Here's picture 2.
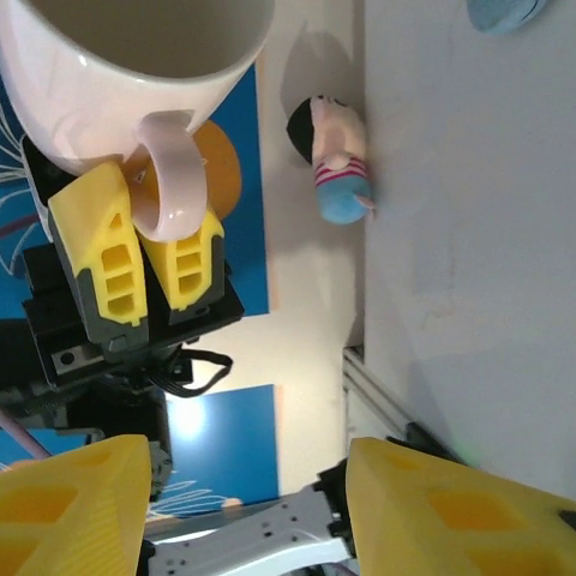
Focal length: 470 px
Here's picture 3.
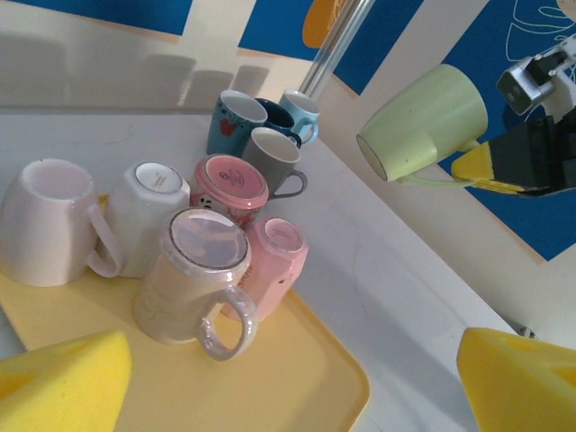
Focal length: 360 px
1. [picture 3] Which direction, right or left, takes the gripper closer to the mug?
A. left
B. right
B.
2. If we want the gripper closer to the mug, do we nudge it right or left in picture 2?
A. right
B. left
B.
